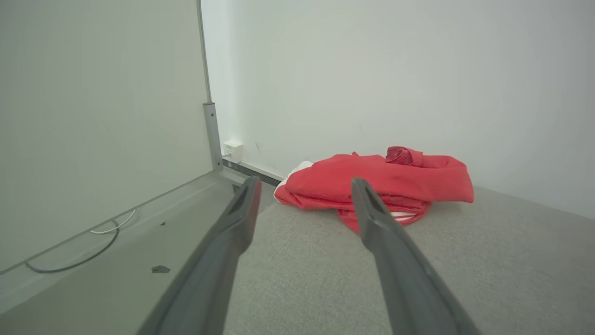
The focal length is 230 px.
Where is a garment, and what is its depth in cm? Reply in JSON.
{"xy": [386, 181], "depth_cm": 31.6}
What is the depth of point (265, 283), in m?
0.264
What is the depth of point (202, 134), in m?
0.928
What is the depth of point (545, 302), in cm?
22.6
